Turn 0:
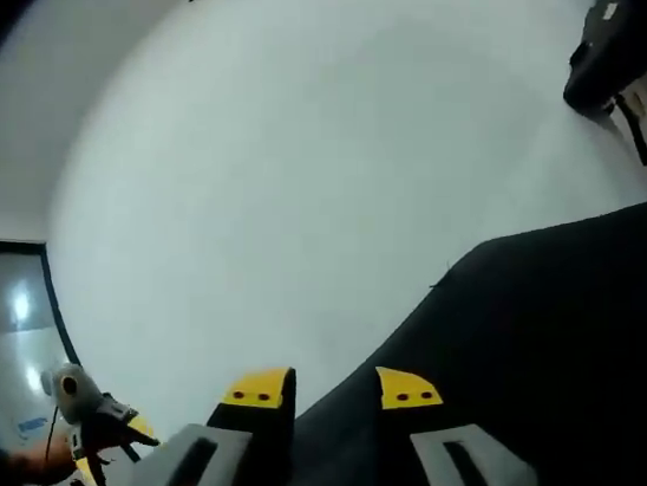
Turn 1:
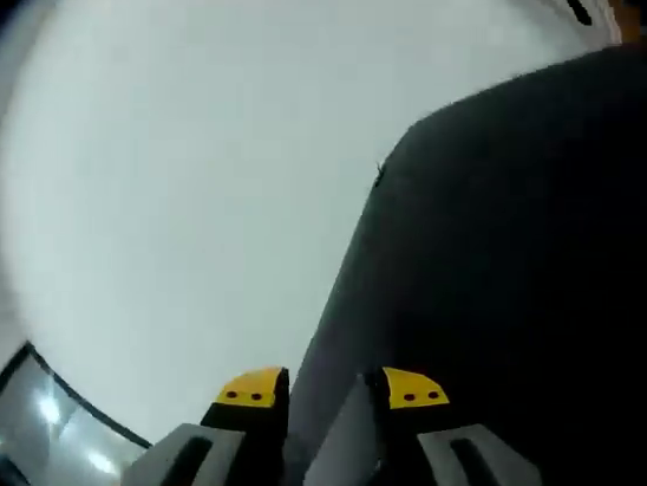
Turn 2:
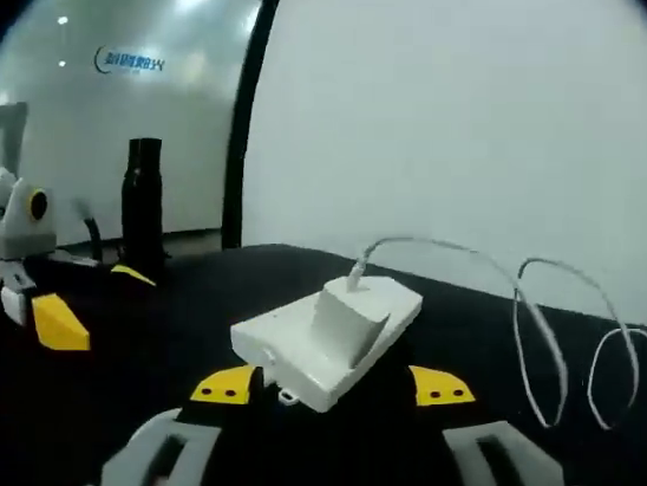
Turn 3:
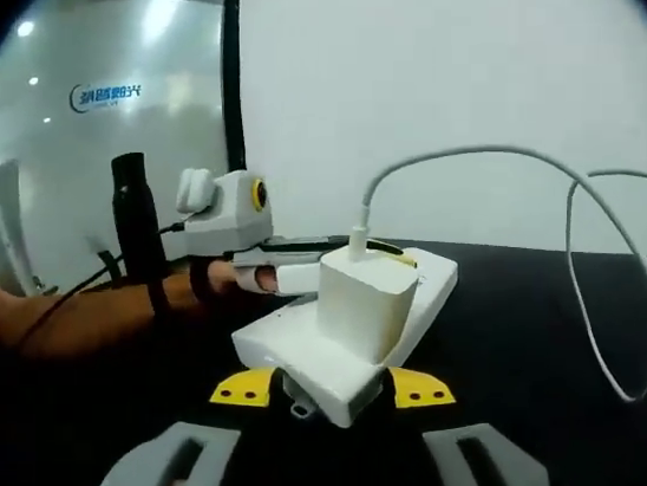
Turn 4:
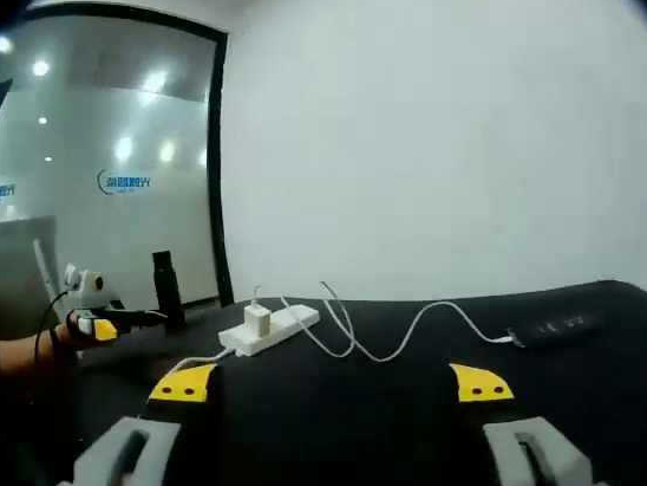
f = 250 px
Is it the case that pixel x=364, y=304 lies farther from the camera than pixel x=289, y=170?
No.

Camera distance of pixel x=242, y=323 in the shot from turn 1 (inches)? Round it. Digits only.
16

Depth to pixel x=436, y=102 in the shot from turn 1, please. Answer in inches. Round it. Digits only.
12

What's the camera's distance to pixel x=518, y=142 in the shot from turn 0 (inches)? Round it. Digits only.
14

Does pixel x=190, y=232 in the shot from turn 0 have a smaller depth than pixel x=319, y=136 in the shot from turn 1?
No.

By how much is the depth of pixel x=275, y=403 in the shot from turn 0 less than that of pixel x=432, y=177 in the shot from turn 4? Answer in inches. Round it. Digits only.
19

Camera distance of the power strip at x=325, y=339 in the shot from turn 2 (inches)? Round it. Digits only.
7

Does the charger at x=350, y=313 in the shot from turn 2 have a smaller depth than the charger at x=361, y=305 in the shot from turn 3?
No.

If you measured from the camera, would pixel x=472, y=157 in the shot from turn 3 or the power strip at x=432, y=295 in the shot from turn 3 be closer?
power strip at x=432, y=295 in the shot from turn 3

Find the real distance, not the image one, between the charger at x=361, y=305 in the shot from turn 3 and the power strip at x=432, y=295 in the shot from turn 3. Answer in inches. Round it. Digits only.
4

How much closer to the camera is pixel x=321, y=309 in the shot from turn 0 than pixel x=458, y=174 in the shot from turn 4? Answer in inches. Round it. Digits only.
3

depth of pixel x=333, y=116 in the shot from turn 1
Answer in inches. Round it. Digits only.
12

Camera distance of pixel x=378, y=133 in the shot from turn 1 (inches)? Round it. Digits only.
13

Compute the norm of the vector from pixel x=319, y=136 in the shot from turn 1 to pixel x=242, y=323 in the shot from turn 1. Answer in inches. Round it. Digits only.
13

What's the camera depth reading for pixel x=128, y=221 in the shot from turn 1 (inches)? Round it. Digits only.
14

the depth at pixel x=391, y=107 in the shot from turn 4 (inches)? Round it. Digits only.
24

